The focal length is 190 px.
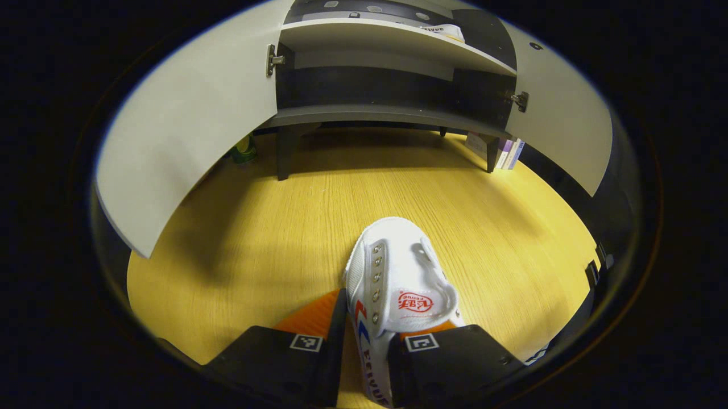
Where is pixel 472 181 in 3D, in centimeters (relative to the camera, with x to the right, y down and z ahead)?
(23.0, -5.9, 33.2)

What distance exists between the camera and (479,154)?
43.4 cm

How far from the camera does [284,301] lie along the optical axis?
0.483 ft

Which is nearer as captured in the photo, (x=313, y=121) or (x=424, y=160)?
(x=313, y=121)

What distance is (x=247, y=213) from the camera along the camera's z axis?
233 mm

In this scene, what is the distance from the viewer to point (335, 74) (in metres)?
0.356

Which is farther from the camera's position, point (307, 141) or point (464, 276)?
point (307, 141)

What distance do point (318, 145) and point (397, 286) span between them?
1.286ft

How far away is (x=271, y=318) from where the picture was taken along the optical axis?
0.426ft

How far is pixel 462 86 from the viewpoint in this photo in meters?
0.363

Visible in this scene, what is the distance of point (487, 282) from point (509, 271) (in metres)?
0.050

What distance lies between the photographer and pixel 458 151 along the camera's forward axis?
44.4 centimetres

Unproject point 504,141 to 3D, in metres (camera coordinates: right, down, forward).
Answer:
(0.365, -0.191, 0.336)

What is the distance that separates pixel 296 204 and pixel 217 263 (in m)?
0.152

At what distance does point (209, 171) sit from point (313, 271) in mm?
390

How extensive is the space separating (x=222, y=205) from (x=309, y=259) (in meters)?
0.200

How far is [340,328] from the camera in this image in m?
0.088

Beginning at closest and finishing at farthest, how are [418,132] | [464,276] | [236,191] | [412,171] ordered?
[464,276]
[236,191]
[412,171]
[418,132]

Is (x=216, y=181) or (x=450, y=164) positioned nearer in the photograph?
(x=216, y=181)

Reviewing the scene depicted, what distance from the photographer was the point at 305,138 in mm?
437

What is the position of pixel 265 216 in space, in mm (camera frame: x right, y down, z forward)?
(-139, 17, 232)

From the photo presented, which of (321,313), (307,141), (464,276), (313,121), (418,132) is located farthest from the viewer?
(418,132)

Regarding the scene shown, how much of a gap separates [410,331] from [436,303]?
0.110 feet
